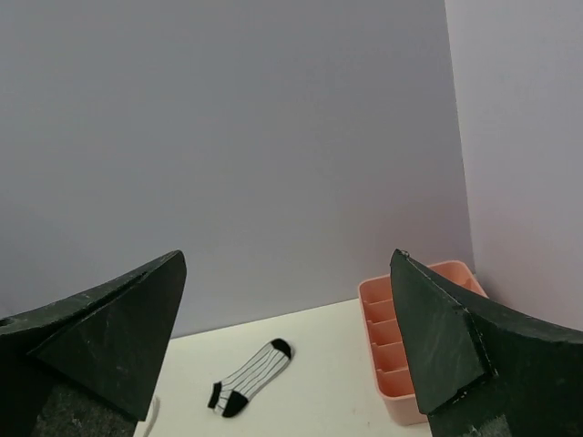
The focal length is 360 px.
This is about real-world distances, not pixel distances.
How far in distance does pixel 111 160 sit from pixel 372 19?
57.9 centimetres

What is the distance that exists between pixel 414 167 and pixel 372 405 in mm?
467

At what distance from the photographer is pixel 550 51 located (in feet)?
1.261

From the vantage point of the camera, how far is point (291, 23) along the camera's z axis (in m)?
0.623

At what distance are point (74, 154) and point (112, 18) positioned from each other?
28.3 cm

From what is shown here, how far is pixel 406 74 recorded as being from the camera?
0.660m

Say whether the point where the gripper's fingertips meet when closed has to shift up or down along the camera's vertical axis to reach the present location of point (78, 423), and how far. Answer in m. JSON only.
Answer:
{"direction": "down", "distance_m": 0.029}

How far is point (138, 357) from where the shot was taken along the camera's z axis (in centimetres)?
10.8

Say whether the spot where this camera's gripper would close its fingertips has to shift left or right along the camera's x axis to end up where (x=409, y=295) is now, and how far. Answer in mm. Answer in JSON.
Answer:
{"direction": "right", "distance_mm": 43}

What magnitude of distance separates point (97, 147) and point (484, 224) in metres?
0.801

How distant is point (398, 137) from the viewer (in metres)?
0.713

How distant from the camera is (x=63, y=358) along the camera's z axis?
0.074 meters

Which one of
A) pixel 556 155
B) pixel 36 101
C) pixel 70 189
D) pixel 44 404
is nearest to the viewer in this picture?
pixel 44 404

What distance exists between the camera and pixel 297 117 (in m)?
0.698

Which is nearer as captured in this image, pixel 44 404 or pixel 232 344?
pixel 44 404

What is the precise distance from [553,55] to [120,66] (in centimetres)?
67.5

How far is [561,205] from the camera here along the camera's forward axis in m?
0.441

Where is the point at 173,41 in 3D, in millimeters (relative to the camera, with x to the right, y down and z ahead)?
(-226, -316, 638)

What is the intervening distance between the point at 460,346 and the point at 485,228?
2.374 ft

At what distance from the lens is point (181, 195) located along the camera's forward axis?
774mm

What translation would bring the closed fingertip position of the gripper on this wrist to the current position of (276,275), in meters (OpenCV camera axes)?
(-0.049, 0.124, 0.720)

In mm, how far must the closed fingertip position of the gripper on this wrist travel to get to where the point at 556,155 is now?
427

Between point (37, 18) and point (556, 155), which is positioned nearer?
point (556, 155)

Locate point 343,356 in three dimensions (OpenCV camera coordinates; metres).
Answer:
(0.095, 0.295, 0.751)

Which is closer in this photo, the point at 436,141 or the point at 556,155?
the point at 556,155

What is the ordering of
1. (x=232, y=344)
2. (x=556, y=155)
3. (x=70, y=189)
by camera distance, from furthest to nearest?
(x=232, y=344) → (x=70, y=189) → (x=556, y=155)

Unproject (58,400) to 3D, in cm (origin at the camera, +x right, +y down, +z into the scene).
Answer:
(-5.0, 3.8, 7.3)
